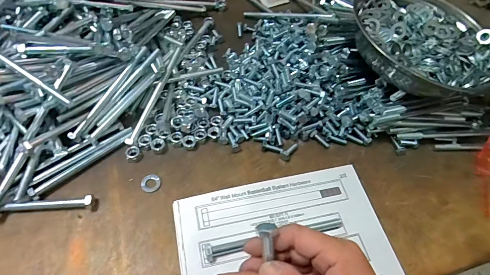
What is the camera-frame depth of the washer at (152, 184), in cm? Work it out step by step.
Opposite edges: (140, 183), (161, 183)
True size across the view ≈ 2.6 cm
Size in pixels = 161 − 140 = 21 px
Focal length ≈ 300 px
Distance = focal length × true size / size in pixels = 300 × 2.6 / 21 = 37.1 cm
